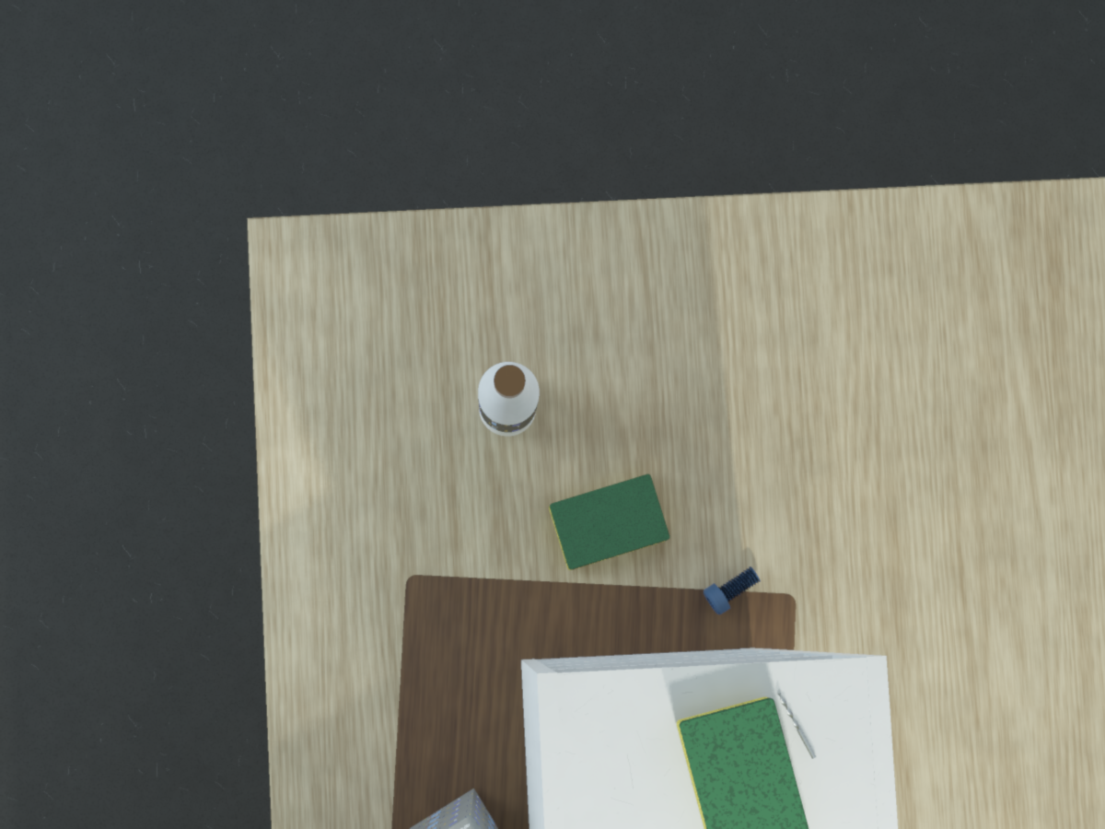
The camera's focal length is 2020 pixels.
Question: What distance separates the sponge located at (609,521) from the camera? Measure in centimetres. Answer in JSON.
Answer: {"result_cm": 208}

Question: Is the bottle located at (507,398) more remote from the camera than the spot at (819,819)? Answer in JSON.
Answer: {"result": true}

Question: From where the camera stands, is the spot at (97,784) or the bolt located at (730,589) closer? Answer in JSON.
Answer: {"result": "bolt located at (730,589)"}

